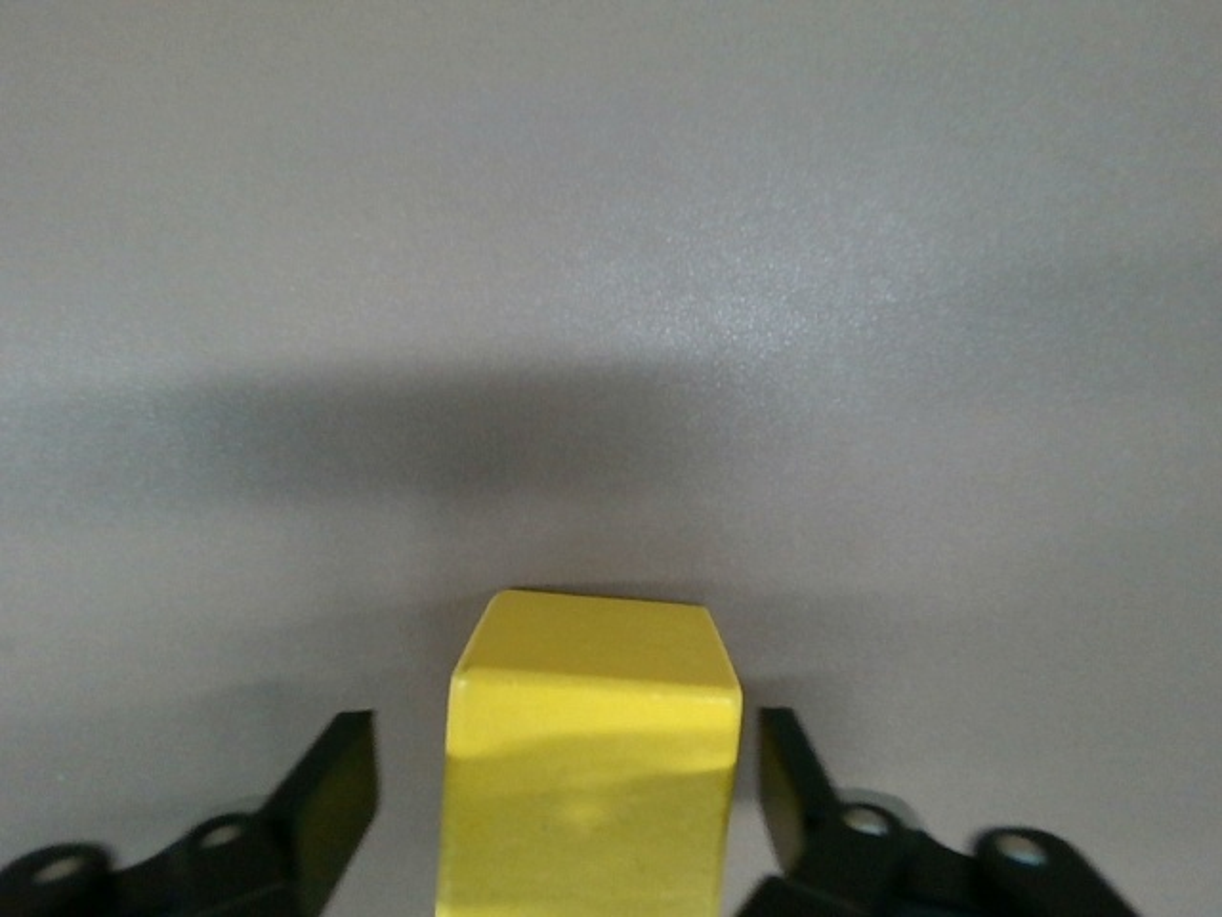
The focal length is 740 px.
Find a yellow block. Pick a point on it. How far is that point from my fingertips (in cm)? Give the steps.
Where the fingertips would meet: pixel (567, 730), depth: about 16.4 cm
Yellow block: pixel (592, 734), depth: about 12.5 cm
Forward = object depth - fingertip depth = 12.5 - 16.4 = -3.9 cm
Right of the fingertips: about 0.7 cm
Down from the fingertips: about -1.3 cm
Straight-line distance = sqrt(forward^2 + right^2 + down^2) = sqrt((-3.9)^2 + 0.7^2 + (-1.3)^2) = 4.2 cm
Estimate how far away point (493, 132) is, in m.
0.157
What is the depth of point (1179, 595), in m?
0.170
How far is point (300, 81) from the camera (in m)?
0.156
